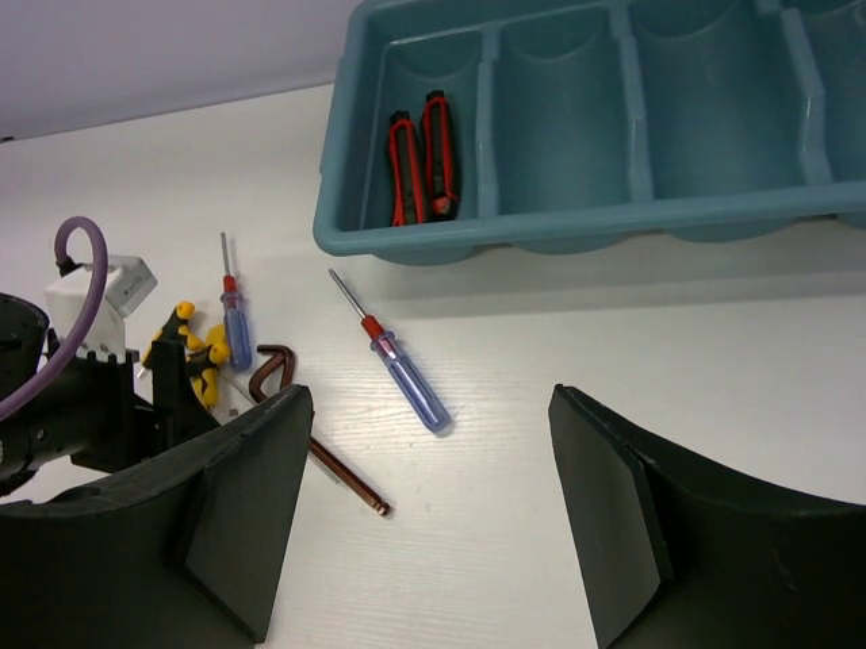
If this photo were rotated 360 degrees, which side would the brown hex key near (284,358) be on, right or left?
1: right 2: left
2
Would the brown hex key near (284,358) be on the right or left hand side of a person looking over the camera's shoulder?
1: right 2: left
2
